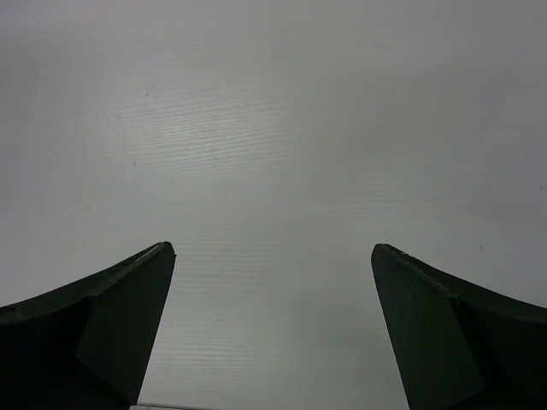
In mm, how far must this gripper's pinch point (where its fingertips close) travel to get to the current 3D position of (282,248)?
139

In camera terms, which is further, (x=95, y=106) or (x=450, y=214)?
(x=95, y=106)

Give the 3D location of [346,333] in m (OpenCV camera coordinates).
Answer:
(0.062, 0.106, 0.274)

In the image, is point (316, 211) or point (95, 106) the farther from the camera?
point (95, 106)

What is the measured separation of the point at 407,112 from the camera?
27.3cm

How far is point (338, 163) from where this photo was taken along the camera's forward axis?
0.281 m

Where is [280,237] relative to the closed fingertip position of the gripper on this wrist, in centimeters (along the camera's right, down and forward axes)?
(0.9, 0.8, 13.8)

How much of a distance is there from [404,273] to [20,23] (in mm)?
441

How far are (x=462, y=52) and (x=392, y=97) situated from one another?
0.064 meters

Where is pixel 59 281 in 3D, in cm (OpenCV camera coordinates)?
(-20.6, 7.6, 32.6)

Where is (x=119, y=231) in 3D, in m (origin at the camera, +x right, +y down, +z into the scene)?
(-0.143, 0.027, 0.316)

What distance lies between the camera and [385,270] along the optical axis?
130 millimetres

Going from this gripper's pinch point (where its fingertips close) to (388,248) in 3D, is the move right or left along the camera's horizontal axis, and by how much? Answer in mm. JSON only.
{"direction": "right", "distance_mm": 46}

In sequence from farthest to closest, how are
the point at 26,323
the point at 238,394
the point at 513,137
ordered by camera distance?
the point at 238,394, the point at 513,137, the point at 26,323

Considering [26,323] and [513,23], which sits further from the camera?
[513,23]

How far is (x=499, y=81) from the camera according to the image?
261mm

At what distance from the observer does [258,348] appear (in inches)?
11.30

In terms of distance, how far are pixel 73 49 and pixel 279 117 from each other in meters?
0.224

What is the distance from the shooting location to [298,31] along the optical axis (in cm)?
29.3

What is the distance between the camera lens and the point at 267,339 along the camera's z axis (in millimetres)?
286

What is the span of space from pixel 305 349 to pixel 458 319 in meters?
0.223

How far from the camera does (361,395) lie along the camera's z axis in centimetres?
27.0

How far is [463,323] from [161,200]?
276 millimetres

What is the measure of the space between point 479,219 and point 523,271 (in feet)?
0.161

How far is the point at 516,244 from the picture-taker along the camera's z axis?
0.253 m

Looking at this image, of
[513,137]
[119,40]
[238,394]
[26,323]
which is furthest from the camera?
[119,40]

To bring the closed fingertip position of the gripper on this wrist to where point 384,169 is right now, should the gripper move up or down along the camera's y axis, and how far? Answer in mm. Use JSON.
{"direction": "up", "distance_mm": 49}
